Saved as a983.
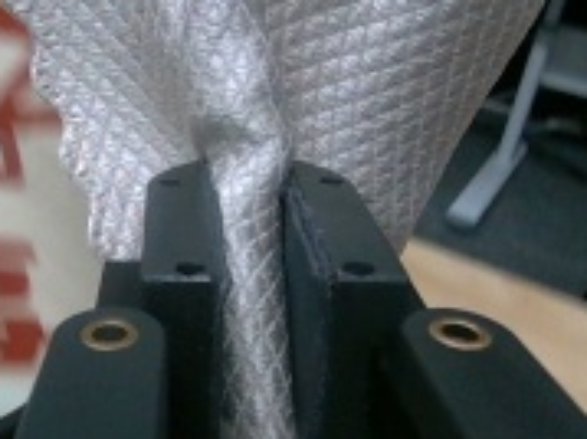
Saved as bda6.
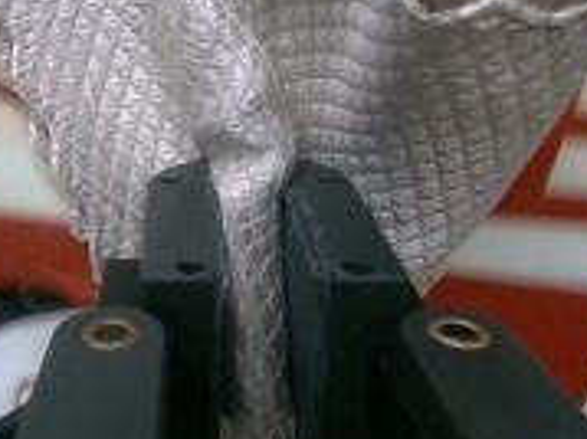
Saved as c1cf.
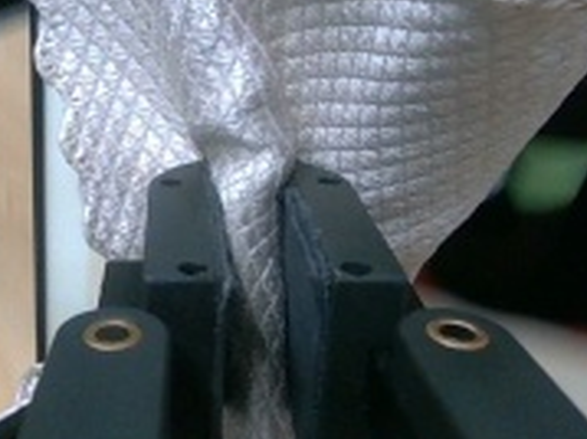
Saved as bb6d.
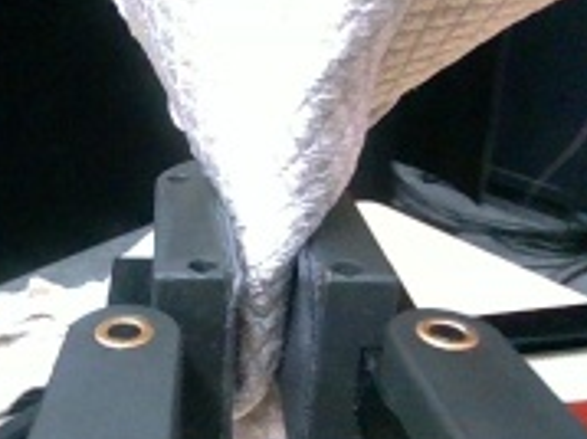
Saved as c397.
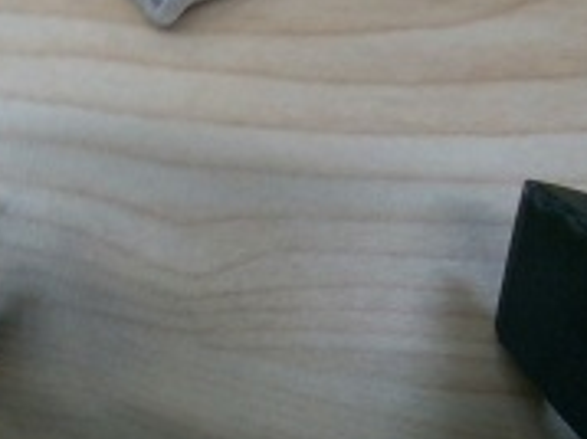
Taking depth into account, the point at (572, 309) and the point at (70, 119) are three inches apart.
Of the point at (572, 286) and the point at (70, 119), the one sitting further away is the point at (70, 119).
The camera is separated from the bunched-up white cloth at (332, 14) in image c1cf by four inches.
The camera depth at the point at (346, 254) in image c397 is four inches.
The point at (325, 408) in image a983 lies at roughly three inches from the camera.
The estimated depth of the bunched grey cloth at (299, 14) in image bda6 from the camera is four inches.
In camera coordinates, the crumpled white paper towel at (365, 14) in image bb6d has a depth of three inches.
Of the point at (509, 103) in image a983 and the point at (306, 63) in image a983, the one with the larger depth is the point at (509, 103) in image a983.
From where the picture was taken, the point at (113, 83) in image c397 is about five inches away.
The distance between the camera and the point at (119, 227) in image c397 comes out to four inches.
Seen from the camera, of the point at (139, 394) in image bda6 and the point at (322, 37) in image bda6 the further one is the point at (322, 37) in image bda6.
